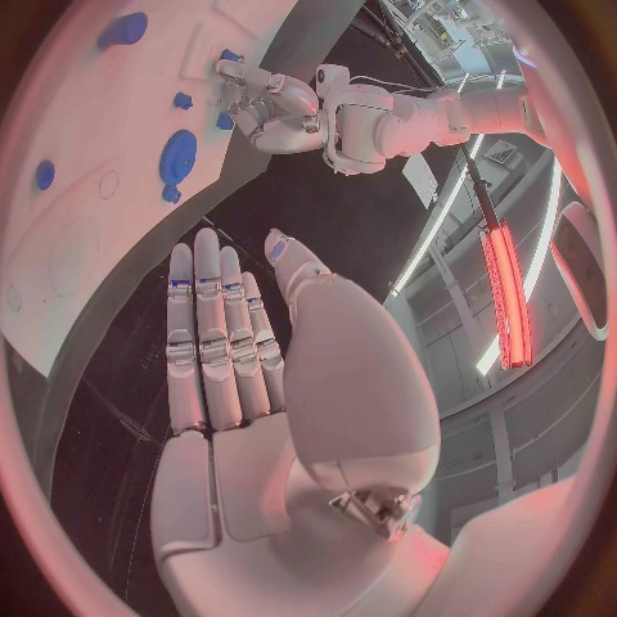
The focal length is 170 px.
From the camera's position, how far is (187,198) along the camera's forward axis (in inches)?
9.59

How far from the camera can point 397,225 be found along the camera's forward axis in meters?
1.000

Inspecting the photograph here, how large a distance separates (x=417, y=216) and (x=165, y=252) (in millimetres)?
1347

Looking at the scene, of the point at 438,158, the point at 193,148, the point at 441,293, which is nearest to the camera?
the point at 193,148

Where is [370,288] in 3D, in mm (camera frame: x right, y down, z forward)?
(462, -106, 1121)

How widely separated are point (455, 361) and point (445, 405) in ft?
1.961

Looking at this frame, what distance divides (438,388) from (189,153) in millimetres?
3416

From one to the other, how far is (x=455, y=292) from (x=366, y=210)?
2.059 meters

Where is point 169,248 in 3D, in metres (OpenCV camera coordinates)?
(-0.256, -0.091, 0.266)

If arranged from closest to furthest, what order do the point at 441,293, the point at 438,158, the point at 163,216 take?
the point at 163,216 → the point at 438,158 → the point at 441,293

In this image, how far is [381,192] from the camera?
0.922 meters

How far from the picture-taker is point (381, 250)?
104.7cm

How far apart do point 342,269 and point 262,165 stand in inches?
27.08

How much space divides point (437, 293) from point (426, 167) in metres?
2.113

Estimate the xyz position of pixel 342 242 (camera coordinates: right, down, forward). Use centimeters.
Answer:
(24.5, -32.4, 102.1)

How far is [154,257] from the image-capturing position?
0.228 m

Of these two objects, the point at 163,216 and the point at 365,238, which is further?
the point at 365,238

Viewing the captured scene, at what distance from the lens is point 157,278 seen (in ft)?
2.030

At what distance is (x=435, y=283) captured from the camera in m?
2.396

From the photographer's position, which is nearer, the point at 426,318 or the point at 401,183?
the point at 401,183

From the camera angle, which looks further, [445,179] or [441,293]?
[441,293]

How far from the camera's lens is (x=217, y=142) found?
0.231 meters

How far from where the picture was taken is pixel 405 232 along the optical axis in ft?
3.341
